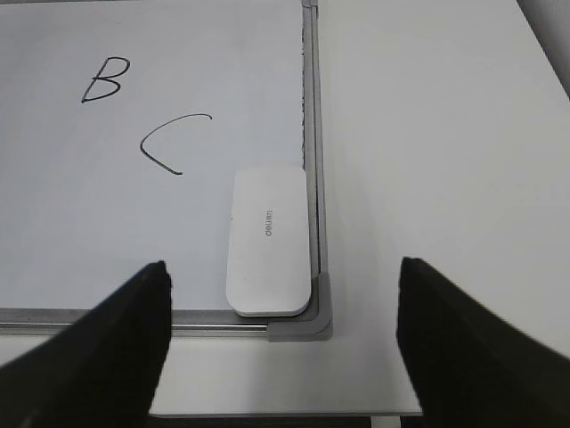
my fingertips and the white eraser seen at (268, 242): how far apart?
22 cm

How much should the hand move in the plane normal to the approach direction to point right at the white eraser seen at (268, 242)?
left by 1 cm, down by 10 cm

